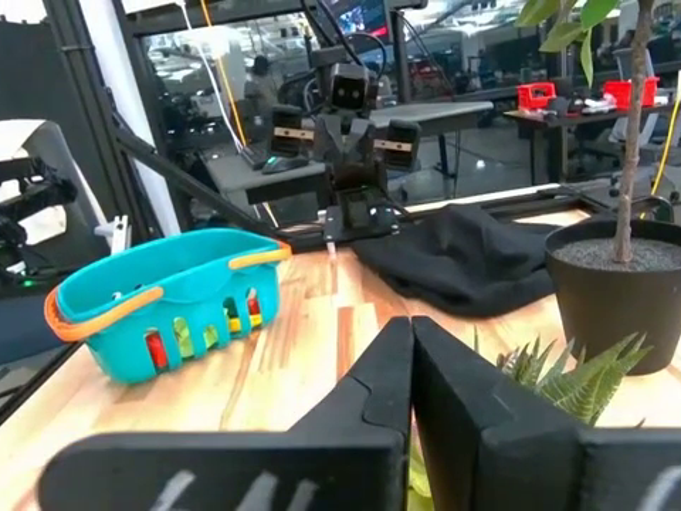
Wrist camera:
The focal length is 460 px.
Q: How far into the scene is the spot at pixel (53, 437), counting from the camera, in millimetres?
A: roughly 410 mm
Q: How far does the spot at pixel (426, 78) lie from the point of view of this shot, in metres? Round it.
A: roughly 3.62 m
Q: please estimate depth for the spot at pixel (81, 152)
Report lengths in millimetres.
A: roughly 2050 mm
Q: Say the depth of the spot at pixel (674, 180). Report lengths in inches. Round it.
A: roughly 144 in
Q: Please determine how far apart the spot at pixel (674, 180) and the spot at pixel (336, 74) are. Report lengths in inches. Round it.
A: roughly 165 in
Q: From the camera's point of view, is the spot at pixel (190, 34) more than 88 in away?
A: yep
